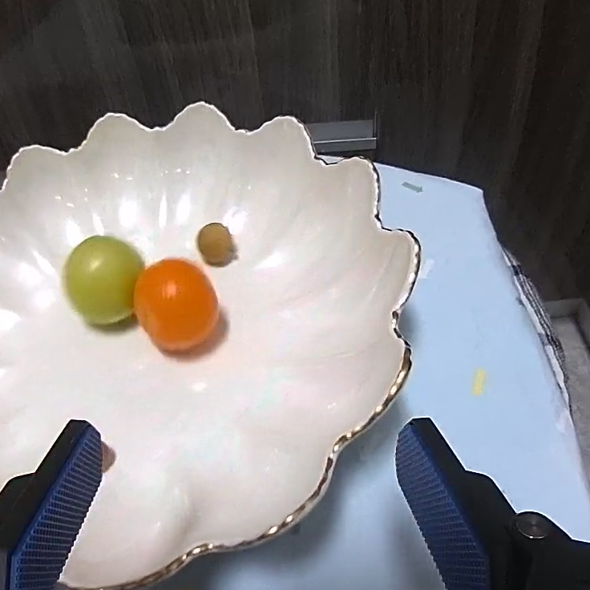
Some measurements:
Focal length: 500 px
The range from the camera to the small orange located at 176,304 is 23.3 centimeters.
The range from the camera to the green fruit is 25.1 centimeters.
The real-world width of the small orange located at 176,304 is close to 4.0 centimeters.
